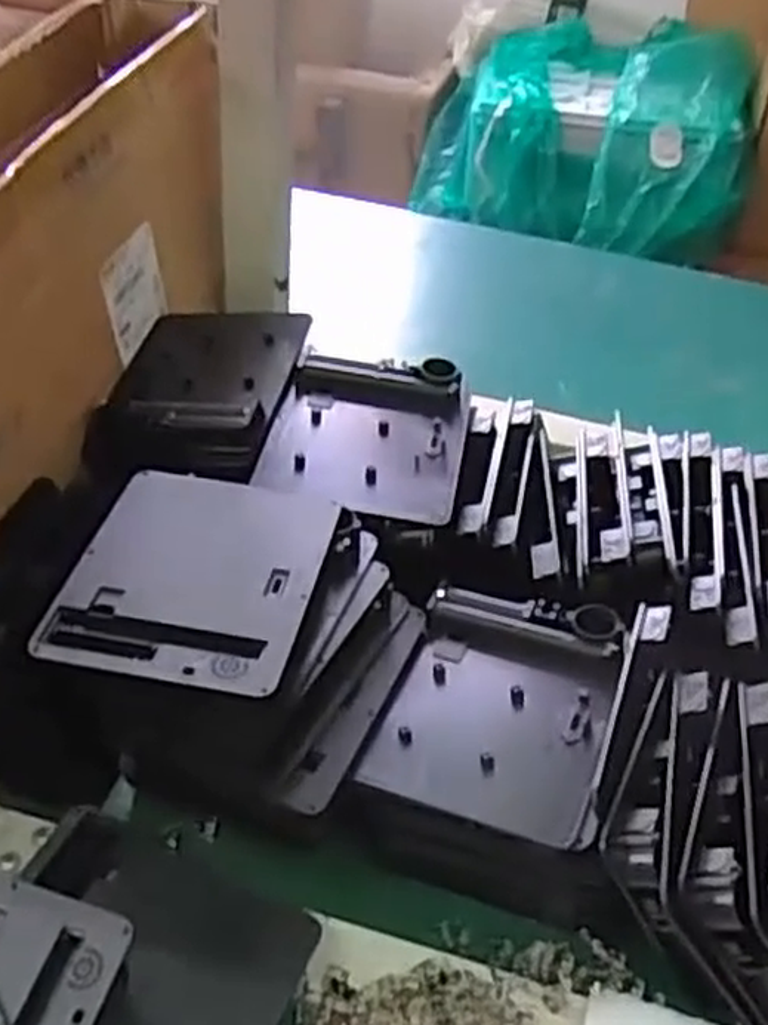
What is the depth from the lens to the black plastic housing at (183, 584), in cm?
49.3
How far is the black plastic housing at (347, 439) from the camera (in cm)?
59.5
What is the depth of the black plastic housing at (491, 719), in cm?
48.6
